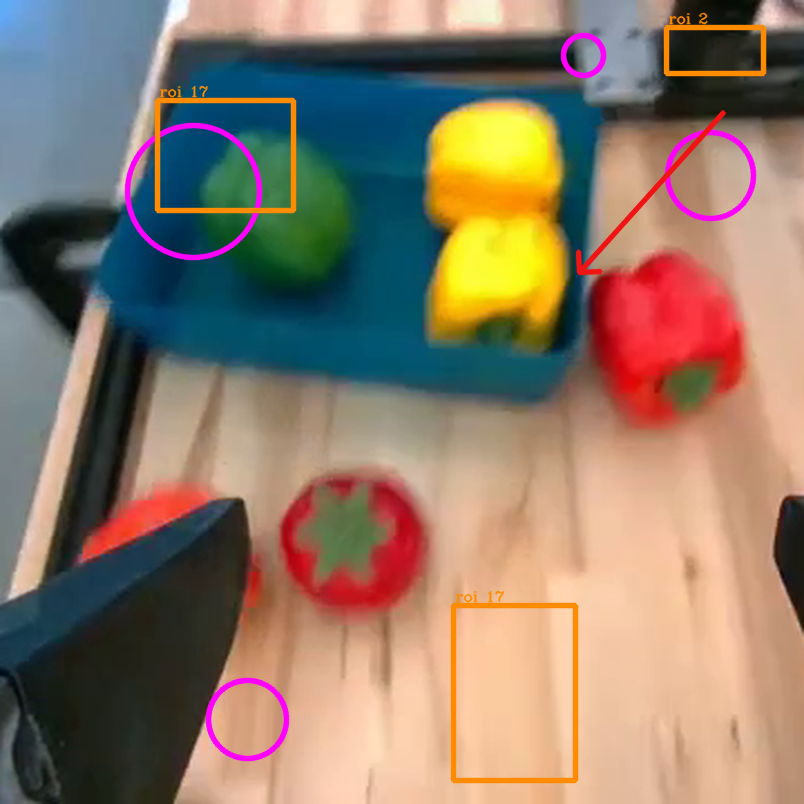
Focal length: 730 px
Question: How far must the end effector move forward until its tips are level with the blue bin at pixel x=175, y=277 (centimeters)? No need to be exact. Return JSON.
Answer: {"value_cm": 34}

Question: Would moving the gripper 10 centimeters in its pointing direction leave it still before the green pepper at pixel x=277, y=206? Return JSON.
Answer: {"value": true}

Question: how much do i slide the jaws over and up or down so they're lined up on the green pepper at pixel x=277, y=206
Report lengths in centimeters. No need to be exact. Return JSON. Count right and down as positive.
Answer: {"right_cm": -10, "down_cm": -3}

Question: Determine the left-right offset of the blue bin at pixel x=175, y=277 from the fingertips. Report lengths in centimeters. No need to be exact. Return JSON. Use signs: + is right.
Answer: {"right_cm": -18}

